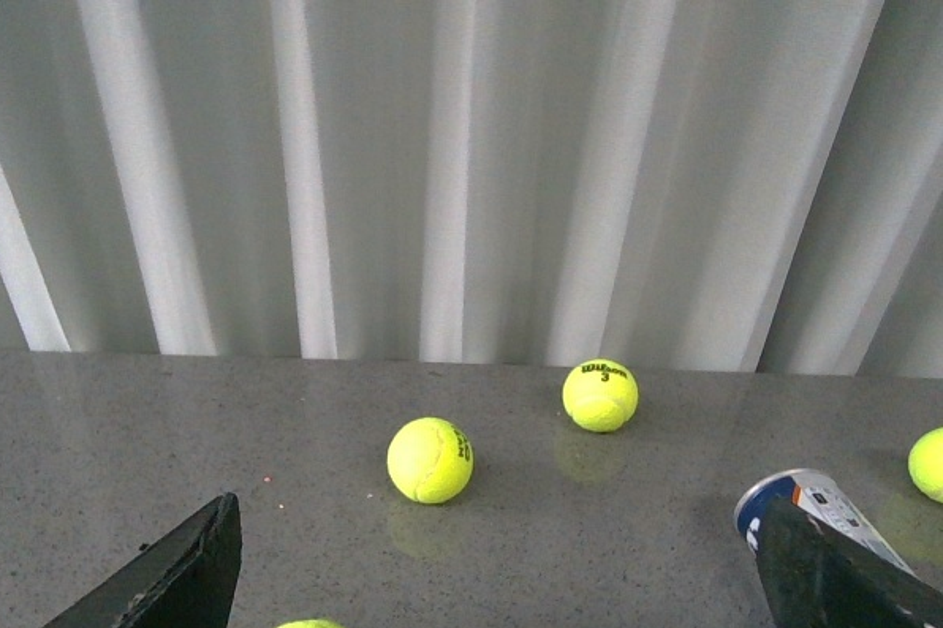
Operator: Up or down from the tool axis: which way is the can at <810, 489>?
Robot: Down.
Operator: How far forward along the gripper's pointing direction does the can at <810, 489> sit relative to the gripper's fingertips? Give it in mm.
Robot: Approximately 242 millimeters.
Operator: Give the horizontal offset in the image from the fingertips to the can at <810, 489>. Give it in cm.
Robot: Right: 23.5 centimeters.
